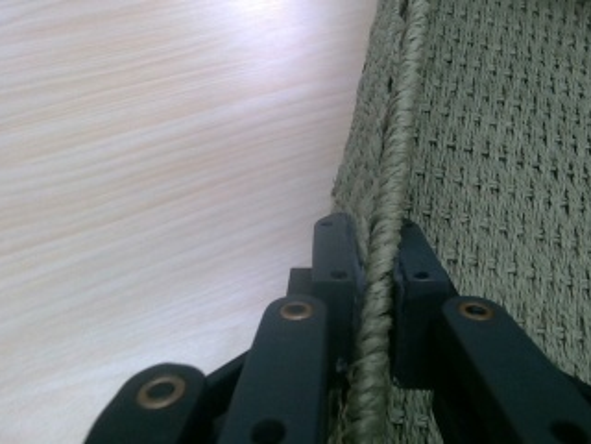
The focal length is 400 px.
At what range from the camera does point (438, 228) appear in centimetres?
18.8

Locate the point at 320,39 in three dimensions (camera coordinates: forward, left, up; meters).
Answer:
(0.278, -0.018, 0.127)

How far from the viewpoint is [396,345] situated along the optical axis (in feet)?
0.258

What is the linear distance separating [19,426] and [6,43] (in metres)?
0.216

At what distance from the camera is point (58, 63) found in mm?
248

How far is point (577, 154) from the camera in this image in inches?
8.36

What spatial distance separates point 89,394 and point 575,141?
0.901ft

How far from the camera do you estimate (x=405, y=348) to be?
7.8 centimetres

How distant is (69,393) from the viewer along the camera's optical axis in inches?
6.73

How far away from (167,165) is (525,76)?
21.8 cm

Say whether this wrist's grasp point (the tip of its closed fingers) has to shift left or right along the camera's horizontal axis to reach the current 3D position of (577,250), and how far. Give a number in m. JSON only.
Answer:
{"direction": "right", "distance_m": 0.121}

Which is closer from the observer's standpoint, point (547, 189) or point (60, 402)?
point (60, 402)

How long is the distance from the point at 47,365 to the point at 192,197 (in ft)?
0.320

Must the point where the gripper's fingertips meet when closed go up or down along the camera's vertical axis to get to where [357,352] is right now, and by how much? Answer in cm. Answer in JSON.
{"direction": "down", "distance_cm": 1.9}

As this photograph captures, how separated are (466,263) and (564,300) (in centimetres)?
4.8

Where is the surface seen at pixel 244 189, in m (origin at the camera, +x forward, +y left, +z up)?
(0.220, 0.027, 0.017)

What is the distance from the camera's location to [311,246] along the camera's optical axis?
20.8cm

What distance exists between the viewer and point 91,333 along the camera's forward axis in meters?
0.182

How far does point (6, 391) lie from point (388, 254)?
172 mm

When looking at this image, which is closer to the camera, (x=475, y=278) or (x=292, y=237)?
(x=475, y=278)

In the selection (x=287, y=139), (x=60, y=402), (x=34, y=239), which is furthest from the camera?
(x=287, y=139)

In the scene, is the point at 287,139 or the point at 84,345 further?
the point at 287,139

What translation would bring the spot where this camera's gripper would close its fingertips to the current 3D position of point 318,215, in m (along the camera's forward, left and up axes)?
(0.104, 0.005, 0.011)

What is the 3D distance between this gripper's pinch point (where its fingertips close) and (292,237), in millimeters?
99

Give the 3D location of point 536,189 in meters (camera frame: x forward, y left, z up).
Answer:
(0.201, -0.127, 0.017)

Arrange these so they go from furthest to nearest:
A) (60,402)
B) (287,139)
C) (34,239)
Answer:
(287,139) → (34,239) → (60,402)

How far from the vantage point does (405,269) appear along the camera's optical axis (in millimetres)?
79
